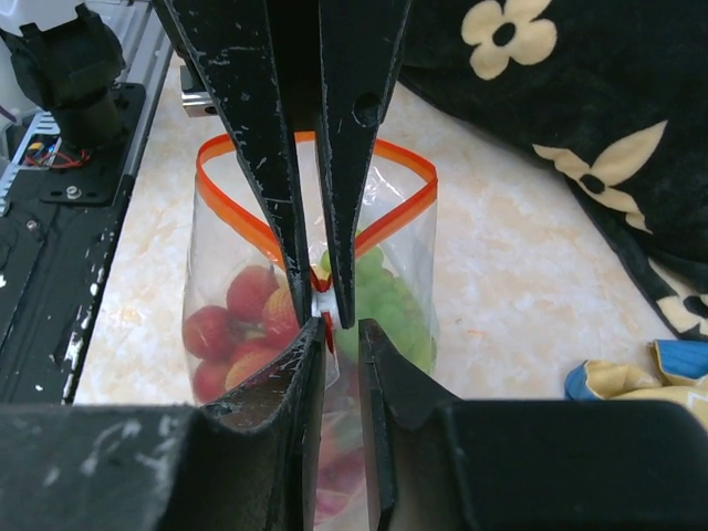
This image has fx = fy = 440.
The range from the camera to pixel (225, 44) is 4 inches.
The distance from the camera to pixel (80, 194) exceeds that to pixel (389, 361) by 13 inches.
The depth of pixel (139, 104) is 21 inches.
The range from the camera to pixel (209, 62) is 4 inches.
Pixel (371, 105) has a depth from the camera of 5 inches.
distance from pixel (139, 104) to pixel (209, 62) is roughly 20 inches
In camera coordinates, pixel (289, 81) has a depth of 5 inches.
